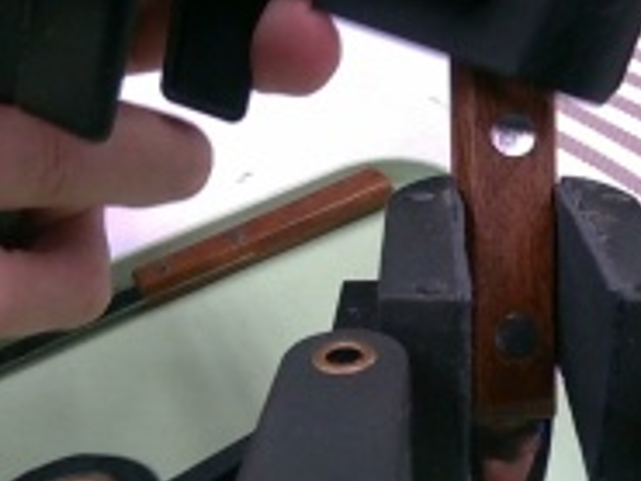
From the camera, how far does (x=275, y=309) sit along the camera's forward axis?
0.256 metres

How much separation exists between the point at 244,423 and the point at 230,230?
80 mm

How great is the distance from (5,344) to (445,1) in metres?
0.212

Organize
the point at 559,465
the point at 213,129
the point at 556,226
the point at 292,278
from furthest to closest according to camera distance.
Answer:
the point at 213,129
the point at 292,278
the point at 559,465
the point at 556,226

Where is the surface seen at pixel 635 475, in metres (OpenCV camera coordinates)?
(0.034, 0.025, 0.076)

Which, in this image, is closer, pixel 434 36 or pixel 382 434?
pixel 382 434

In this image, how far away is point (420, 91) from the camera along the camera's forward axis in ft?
1.215

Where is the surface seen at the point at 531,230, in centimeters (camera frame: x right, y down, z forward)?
(2.6, -0.1, 8.9)

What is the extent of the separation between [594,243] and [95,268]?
121mm

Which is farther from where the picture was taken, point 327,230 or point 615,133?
point 615,133

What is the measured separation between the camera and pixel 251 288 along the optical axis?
26.7 cm

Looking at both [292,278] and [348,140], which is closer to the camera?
[292,278]

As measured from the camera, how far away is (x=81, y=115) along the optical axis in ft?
0.412

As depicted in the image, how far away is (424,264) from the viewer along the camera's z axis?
0.256ft

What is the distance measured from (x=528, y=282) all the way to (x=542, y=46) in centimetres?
2.8

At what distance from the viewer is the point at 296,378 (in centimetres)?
6.8

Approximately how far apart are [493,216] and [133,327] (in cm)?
19.2

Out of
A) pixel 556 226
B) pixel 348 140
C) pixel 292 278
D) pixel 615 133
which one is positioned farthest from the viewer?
pixel 348 140

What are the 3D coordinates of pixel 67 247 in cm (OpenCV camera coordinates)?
(-5.1, 0.2, 16.8)

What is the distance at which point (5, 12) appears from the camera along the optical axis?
133 mm

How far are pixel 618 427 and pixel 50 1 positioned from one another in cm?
9.9

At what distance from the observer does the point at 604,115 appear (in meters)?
0.328

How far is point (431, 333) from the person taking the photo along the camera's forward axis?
73mm
